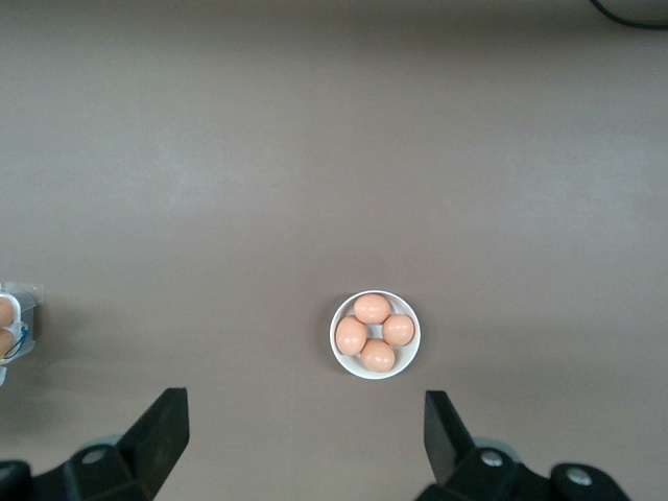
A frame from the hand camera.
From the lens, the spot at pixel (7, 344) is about 55 cm away.
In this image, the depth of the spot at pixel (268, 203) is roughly 57 cm.
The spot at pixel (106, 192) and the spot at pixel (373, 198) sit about 38 cm from each other.
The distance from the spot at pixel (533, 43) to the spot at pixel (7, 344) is 83 cm.
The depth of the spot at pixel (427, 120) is 56 cm.
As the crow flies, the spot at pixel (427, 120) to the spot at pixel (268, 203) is 25 cm.
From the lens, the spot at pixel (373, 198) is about 57 cm away.
